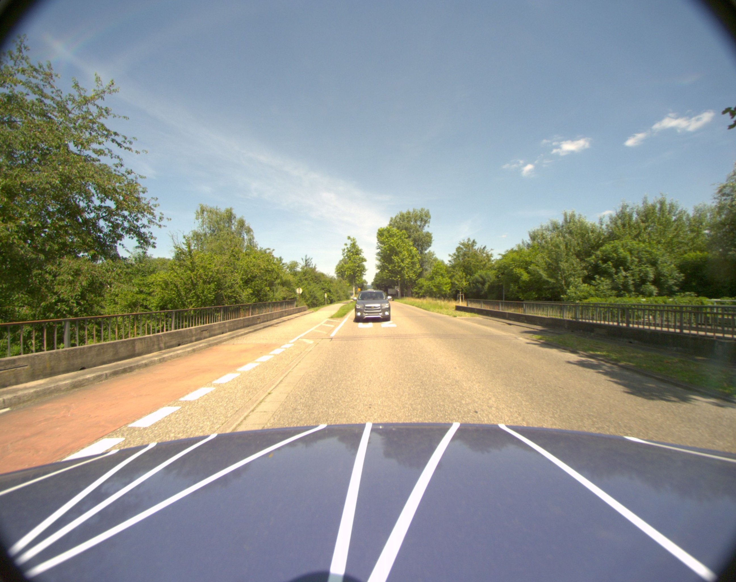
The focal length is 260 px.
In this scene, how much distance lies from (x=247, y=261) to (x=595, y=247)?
3059 cm

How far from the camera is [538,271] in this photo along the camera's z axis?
24566 mm

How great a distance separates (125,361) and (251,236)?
3030cm

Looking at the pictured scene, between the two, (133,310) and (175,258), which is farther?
(175,258)

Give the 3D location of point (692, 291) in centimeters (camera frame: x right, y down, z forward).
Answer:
(2528, -19, 2023)

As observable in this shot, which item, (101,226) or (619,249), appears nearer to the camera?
(101,226)

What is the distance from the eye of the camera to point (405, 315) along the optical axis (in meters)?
17.3

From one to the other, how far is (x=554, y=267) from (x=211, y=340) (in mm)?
28762

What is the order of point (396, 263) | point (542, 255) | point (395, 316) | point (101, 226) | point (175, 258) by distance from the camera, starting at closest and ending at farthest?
point (101, 226)
point (395, 316)
point (175, 258)
point (542, 255)
point (396, 263)

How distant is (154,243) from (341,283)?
62.6 metres

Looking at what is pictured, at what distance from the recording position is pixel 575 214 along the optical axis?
92.2ft

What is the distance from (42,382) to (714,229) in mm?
34808

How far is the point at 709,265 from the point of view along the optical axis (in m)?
19.6

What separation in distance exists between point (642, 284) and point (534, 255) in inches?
383

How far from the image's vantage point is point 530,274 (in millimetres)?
27629

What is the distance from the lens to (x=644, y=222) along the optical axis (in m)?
22.5

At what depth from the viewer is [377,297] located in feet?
49.5

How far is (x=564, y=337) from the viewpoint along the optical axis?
8904 millimetres

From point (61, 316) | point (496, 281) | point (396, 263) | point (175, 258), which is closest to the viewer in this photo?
point (61, 316)

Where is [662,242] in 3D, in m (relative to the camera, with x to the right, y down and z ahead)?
(24.74, -4.32, 21.81)

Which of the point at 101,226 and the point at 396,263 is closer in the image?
the point at 101,226

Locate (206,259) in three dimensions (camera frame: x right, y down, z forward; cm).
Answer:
(-1192, -249, 1896)

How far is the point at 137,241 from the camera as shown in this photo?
31.7ft
